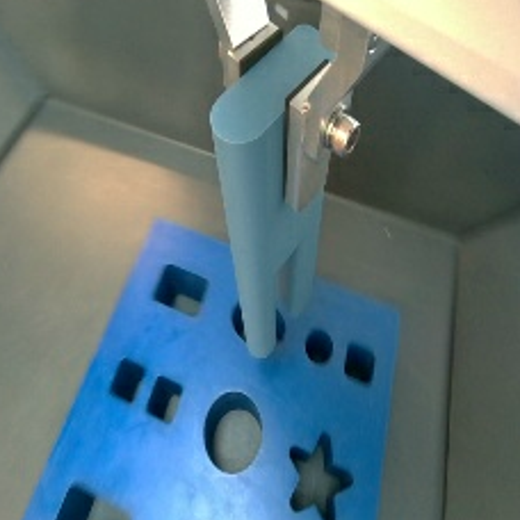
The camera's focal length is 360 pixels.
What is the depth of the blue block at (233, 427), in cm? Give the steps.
Actual size: about 23.0 cm
Edges: (88, 373), (380, 483)
Size in pixels = sqrt((380 - 88)^2 + (483 - 373)^2) = 312 px
Depth = focal length * actual size / size in pixels = 360 * 23.0 / 312 = 26.5 cm
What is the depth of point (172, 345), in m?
0.290
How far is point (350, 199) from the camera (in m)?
0.402
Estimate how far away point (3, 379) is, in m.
0.332
